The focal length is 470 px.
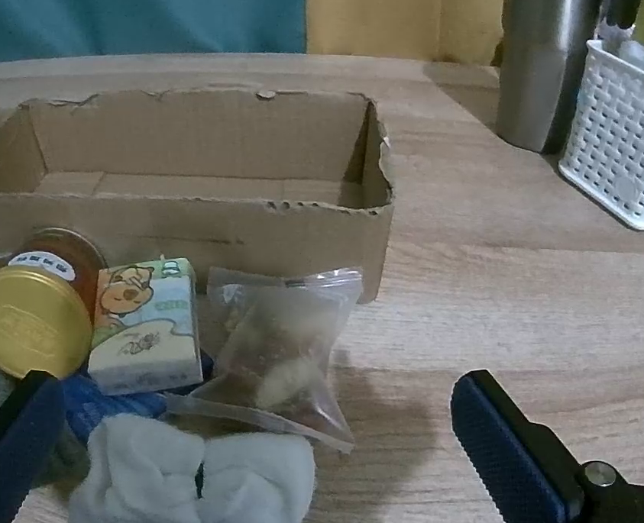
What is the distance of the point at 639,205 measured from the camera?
11.58 inches

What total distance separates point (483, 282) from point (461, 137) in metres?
0.179

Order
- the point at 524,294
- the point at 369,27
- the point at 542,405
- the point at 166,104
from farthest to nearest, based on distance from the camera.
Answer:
the point at 369,27
the point at 166,104
the point at 524,294
the point at 542,405

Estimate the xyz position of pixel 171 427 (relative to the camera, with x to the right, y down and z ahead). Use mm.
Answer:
(-55, 64, 165)

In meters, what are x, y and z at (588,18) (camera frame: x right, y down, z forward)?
(0.216, -0.182, 0.291)

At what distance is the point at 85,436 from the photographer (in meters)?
0.170

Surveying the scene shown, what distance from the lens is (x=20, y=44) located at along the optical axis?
520 mm

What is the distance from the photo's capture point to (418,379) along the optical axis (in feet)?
0.724

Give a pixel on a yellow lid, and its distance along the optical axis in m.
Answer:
(28, 324), 0.168 m

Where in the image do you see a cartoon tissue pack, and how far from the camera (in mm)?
(147, 332), 184 mm

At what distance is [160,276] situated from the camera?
0.209m

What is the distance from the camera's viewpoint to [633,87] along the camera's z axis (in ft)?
0.854

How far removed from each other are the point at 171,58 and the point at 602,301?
0.531 metres

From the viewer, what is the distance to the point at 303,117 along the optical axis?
0.982 ft

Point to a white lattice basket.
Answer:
[624, 141]

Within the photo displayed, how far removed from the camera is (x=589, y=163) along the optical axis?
323 mm

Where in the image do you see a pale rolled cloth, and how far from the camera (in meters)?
(189, 485), 0.149 meters

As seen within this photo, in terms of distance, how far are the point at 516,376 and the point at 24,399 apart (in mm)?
216

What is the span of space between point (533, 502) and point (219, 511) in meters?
0.113

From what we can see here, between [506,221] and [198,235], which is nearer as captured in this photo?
[198,235]

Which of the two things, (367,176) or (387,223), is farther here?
(367,176)

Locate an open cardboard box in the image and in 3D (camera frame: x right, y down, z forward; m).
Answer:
(173, 210), at (-0.067, -0.023, 0.206)

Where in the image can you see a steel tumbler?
(544, 57)
